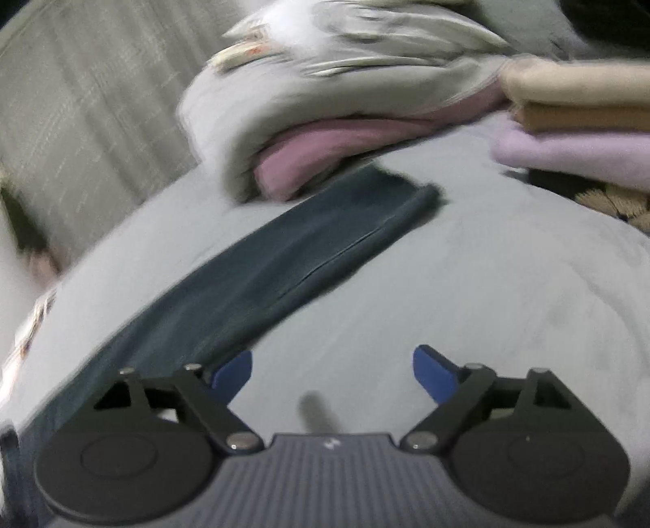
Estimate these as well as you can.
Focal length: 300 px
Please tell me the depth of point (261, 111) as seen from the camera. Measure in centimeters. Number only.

35.5

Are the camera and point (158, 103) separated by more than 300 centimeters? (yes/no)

no

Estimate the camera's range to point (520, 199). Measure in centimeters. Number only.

22.0

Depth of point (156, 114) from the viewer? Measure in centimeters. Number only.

168.3

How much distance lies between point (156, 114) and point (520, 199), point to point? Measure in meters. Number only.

2.343

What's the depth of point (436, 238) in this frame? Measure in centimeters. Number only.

23.1

